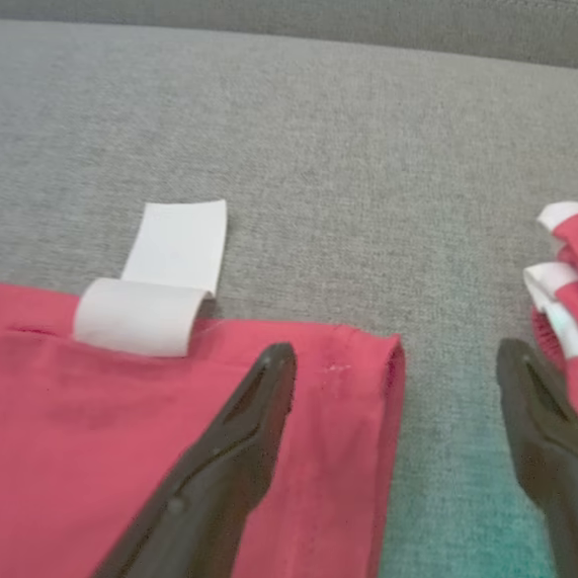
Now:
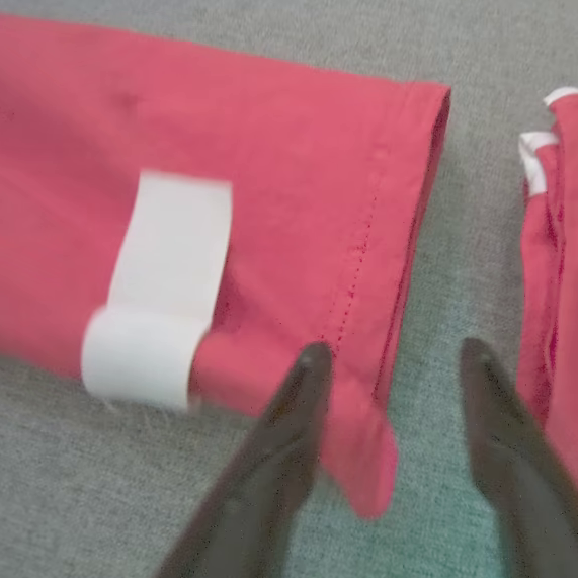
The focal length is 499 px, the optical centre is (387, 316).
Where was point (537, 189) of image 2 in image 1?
[574, 348]
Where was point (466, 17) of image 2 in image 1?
[410, 117]
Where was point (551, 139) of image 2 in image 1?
[569, 274]
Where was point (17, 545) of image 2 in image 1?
out of view
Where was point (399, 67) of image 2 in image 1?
[350, 188]
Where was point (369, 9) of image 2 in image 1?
[301, 122]
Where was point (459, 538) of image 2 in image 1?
out of view
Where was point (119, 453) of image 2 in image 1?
out of view
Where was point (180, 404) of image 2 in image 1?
out of view
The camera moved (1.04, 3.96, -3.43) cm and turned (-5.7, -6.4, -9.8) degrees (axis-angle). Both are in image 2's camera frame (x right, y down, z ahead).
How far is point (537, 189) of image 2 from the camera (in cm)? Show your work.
Match in image 1: (574, 348)
Lens distortion: small
Corrected for the turn = (574, 348) rotated by (5.7, 6.4, 9.8) degrees = (635, 337)
Shift in y = 337 - 189 = 148 px
Pixels from centre = 337 - 316 = 21 px
Depth = (focal length × move down - pixels from centre × move ahead) / shift = (499 × 3.96 - 21 × (-3.43)) / 148 = (1976.04 - (-72.03)) / 148 = 2048.07 / 148 = 13.8 cm
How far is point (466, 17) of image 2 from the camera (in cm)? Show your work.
Match in image 1: (410, 117)
Lens distortion: small
Corrected for the turn = (410, 117) rotated by (5.7, 6.4, 9.8) degrees = (509, 66)
Shift in y = 66 - 17 = 49 px
Pixels from centre = 66 - 316 = -250 px
Depth = (focal length × move down - pixels from centre × move ahead) / shift = (499 × 3.96 - (-250) × (-3.43)) / 49 = (1976.04 - 857.5) / 49 = 1118.54 / 49 = 22.8 cm
